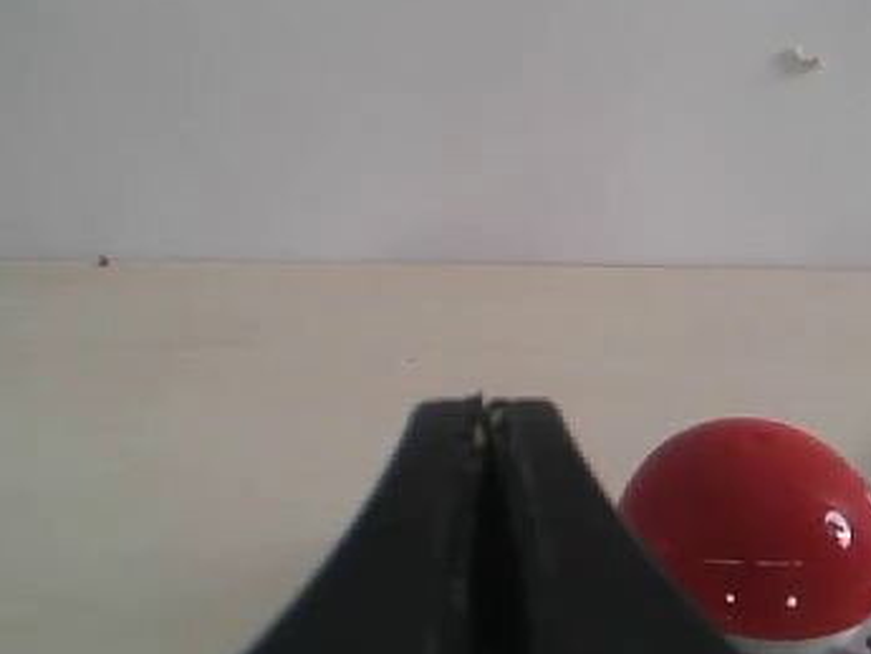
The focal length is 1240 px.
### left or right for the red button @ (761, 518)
Right

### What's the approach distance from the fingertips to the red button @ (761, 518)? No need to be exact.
About 23 cm

